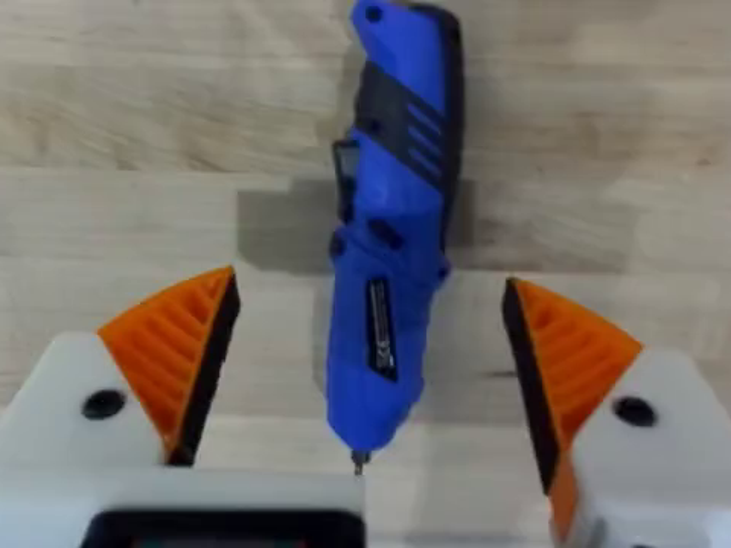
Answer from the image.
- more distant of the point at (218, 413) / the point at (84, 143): The point at (218, 413).
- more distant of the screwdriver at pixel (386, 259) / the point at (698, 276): The point at (698, 276).
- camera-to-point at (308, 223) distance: 28 centimeters.
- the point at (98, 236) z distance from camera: 28 centimeters.
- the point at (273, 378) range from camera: 31 centimeters.
